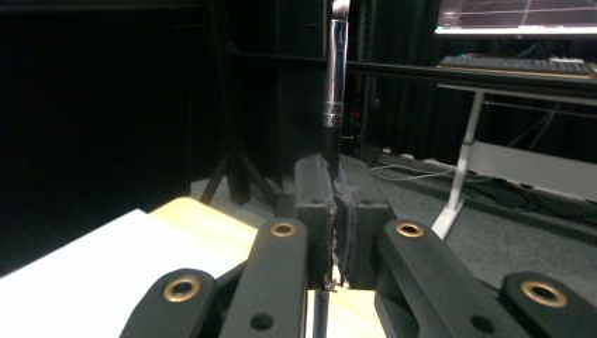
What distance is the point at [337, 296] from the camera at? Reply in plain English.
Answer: Maybe 0.41 meters.
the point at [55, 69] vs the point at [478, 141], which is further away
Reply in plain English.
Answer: The point at [478, 141] sits farther back.
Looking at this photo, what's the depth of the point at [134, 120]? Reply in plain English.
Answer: Roughly 1.05 meters.
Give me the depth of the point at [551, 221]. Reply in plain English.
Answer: I'd say 1.56 meters.
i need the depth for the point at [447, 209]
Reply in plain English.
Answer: Around 1.62 meters.
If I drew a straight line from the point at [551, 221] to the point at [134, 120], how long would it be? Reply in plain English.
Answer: That's roughly 1.98 meters.
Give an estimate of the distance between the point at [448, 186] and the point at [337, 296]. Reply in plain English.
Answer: About 1.73 meters apart.
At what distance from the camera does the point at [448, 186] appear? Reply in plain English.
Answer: About 1.89 meters.
